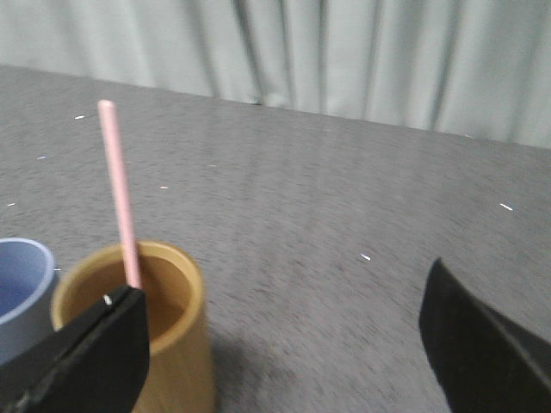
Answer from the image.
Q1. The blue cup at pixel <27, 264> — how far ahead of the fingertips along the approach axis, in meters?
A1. Still 0.176 m.

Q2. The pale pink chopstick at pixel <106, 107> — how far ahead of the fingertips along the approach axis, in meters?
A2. Still 0.149 m.

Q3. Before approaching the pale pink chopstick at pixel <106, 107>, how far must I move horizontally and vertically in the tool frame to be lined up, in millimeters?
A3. It's 100 mm to the left and 33 mm up in the gripper's frame.

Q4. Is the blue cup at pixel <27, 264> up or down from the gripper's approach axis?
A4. To aim directly at the blue cup at pixel <27, 264>, the end effector must shift, in its own frame, down.

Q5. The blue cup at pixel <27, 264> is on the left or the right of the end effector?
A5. Left, judging by the image.

